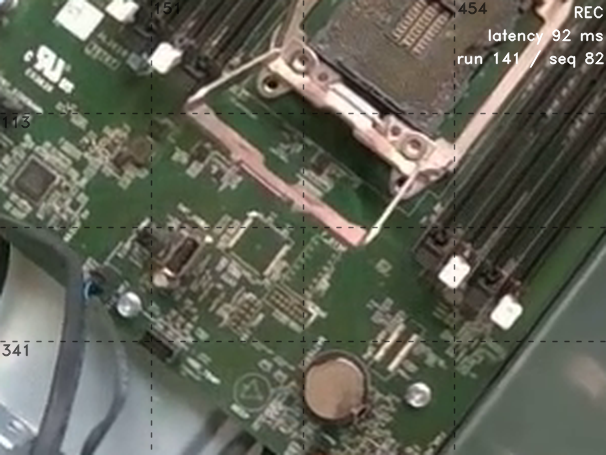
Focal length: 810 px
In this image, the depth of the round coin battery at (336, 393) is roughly 10 inches.
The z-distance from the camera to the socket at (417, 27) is 11 inches.
